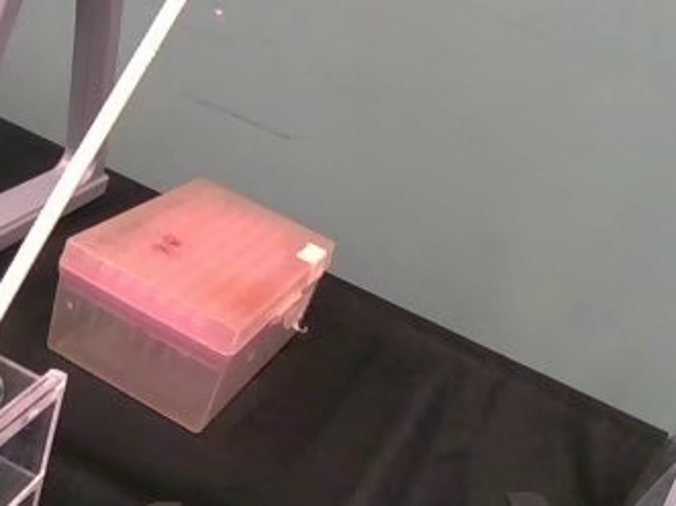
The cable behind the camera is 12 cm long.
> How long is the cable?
12 cm
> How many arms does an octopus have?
Eight
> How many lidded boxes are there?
One
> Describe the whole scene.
A translucent plastic box with a pinkish lid area sits on a black cloth, with a small white patch near one corner of its top. A thin white rod crosses the upper left in front of a grey metal-looking frame, and part of a clear plastic object shows at the lower left. Behind the cloth is a plain grey-green surface.
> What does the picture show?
A translucent, pink-tinted lidded box resting on black fabric beside a grey-green surface.
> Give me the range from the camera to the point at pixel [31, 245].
195 mm
